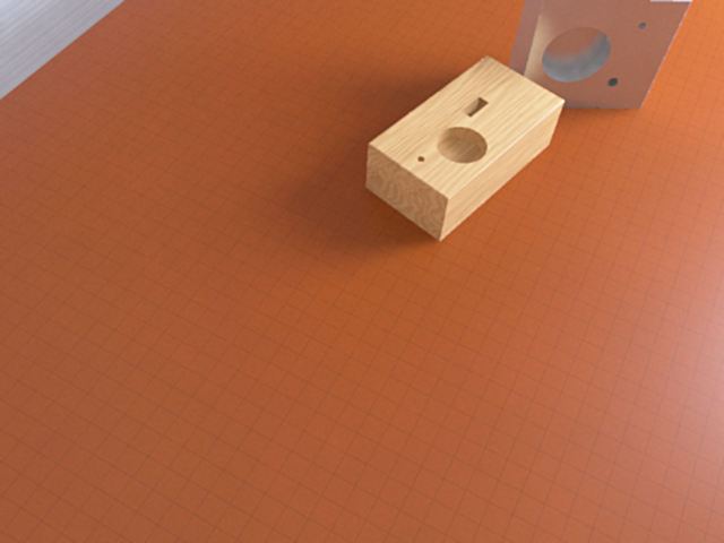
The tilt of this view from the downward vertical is 35°.
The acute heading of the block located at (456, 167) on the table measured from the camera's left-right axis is 47°.
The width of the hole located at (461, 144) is 27 millimetres.
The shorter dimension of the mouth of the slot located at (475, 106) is 7 millimetres.
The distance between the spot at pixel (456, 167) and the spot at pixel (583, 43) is 127 millimetres.
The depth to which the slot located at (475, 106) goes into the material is 9 millimetres.
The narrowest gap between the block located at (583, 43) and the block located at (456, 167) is 12 millimetres.
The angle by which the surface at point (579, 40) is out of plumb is 0°.
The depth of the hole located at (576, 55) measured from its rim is 11 millimetres.
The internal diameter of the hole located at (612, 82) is 7 millimetres.
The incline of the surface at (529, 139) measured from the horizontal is 90°.
